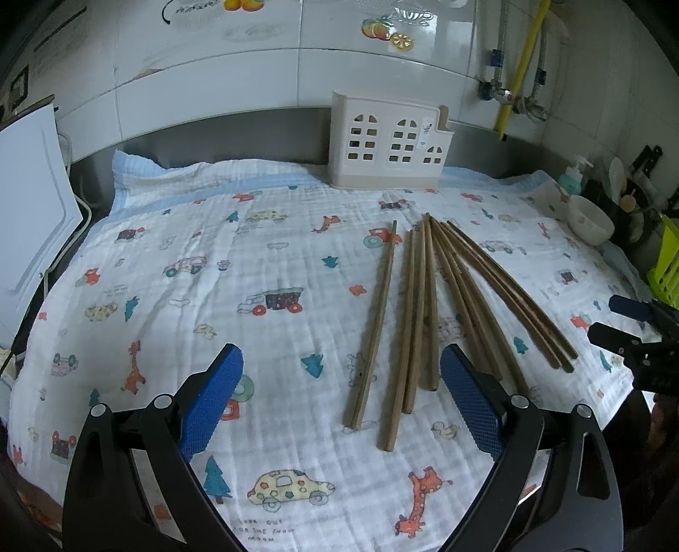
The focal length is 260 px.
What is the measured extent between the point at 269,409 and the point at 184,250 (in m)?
0.20

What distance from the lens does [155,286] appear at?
21.3 cm

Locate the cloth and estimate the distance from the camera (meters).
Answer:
[178, 238], 0.270 meters

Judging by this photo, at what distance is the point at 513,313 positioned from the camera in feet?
0.72

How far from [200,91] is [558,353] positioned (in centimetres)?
58.6

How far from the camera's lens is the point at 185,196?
343 millimetres

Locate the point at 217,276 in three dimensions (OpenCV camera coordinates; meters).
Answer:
(-0.119, 0.002, 0.230)

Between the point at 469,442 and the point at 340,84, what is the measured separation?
0.49 m

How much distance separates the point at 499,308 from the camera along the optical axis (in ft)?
0.73

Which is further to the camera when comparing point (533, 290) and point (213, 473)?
point (533, 290)

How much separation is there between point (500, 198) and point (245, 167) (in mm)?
464

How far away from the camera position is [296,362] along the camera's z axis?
0.18 meters

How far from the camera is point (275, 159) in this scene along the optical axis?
40.1cm

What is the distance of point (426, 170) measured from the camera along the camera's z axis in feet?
1.25

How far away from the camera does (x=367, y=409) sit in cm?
15.5

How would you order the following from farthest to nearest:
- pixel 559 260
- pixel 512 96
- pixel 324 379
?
pixel 512 96 → pixel 559 260 → pixel 324 379

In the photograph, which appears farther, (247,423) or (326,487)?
(247,423)

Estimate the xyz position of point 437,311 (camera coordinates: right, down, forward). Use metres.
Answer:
(0.083, 0.032, 0.216)
